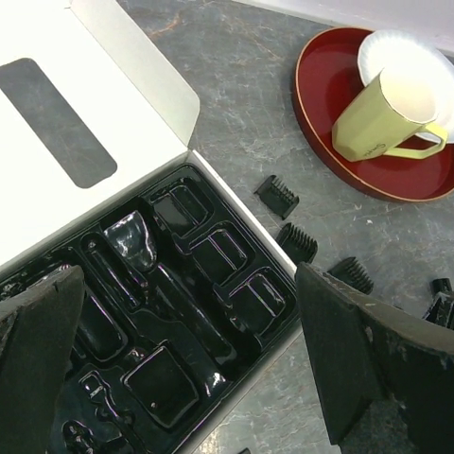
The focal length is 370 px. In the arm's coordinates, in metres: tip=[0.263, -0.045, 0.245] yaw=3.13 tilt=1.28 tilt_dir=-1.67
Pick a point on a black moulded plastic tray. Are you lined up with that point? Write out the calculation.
Black moulded plastic tray: pixel (189, 303)
Spot straight below the gripper: (135, 331)
Gap right in the image ≈ 0.050 m
Gap up in the image ≈ 0.029 m
Image right, in the arm's axes = (cos(yaw), sin(yaw)) = (cos(3.13), sin(3.13)) = (-1.000, 0.012)
Image up, in the arm's axes = (-sin(yaw), cos(yaw)) = (-0.012, -1.000)
Move = gap right × image right + gap up × image up = 0.050 × (-1.000, 0.012) + 0.029 × (-0.012, -1.000) = (-0.050, -0.028) m
Target = tip + move = (0.263, -0.045) + (-0.050, -0.028) = (0.213, -0.073) m
Length of the move = √((-0.050)² + (-0.028)²) = 0.057 m
Lined up (within 0.02 m)? 0.057 ≥ 0.02, so no
